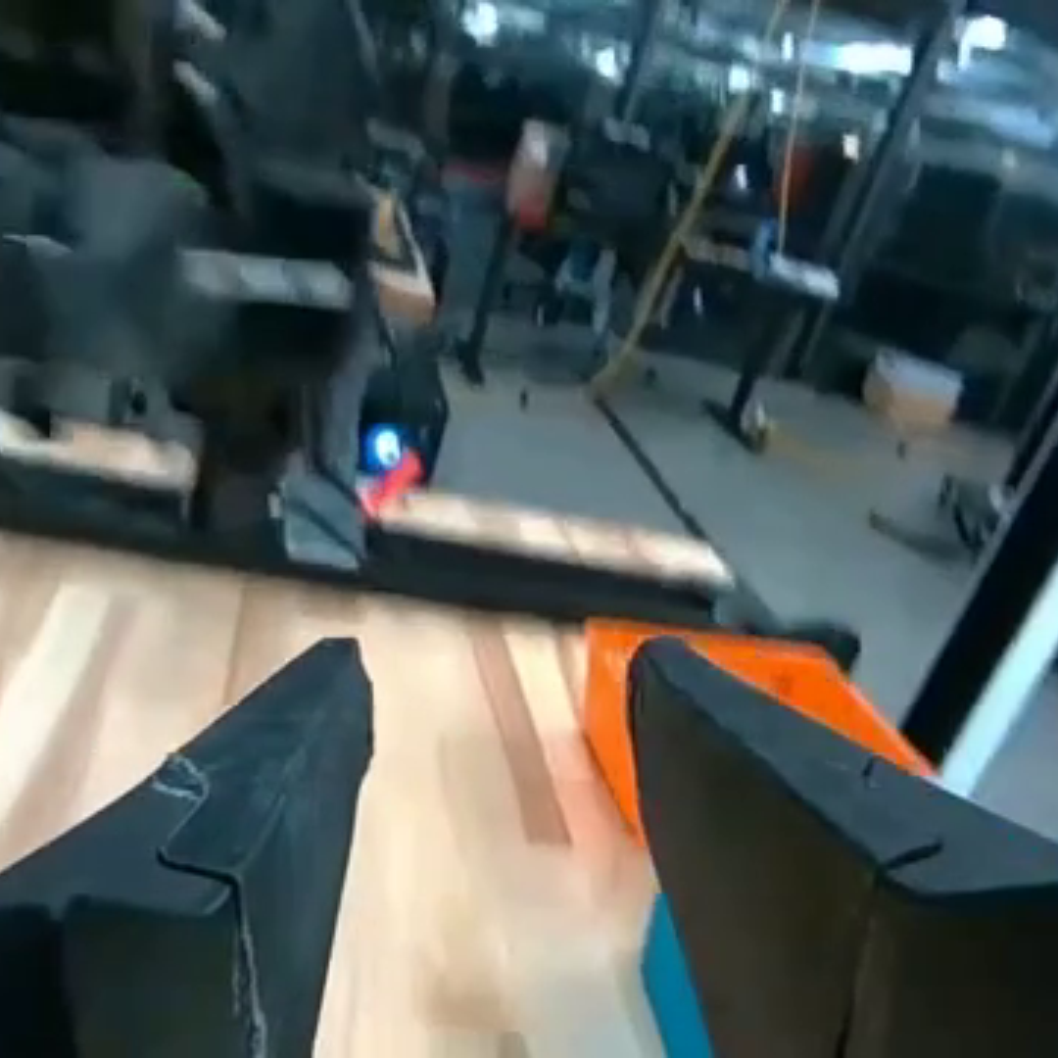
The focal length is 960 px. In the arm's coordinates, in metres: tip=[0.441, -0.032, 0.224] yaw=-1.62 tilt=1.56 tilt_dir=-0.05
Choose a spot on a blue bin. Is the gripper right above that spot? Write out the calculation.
Blue bin: at (656, 971)
Going straight down, the gripper lands: below the image
Gap right in the image ≈ 0.135 m
Gap up in the image ≈ 0.180 m
Image right, in the arm's axes = (cos(yaw), sin(yaw)) = (cos(-1.62), sin(-1.62)) = (-0.049, -0.999)
Image up, in the arm's axes = (-sin(yaw), cos(yaw)) = (0.999, -0.049)
Move = gap right · image right + gap up · image up = 0.135 · (-0.049, -0.999) + 0.180 · (0.999, -0.049) = (0.173, -0.144) m
Goal = tip + move = (0.441, -0.032) + (0.173, -0.144) = (0.614, -0.176) m
Length of the move = √(0.173² + (-0.144)²) = 0.225 m
Lined up (within 0.02 m)? 0.225 ≥ 0.02, so no
